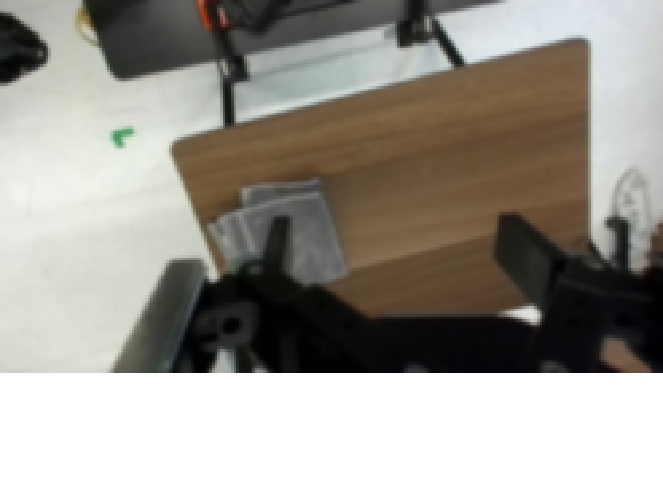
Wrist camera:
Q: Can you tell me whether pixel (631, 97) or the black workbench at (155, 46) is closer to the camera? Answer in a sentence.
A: It's the black workbench at (155, 46).
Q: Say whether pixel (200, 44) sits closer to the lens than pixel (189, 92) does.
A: yes
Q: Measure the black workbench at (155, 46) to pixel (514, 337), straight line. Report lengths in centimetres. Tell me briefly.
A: About 72.0cm.
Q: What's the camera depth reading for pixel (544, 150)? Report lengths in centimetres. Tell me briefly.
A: 59.0cm.
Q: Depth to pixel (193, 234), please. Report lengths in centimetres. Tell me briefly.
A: Depth: 134.7cm.
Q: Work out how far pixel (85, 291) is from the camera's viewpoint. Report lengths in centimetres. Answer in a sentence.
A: I'd estimate 139.7cm.
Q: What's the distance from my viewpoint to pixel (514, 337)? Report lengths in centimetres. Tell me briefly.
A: Roughly 8.8cm from the viewpoint.
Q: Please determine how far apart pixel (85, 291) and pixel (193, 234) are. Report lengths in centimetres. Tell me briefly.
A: roughly 46.9cm
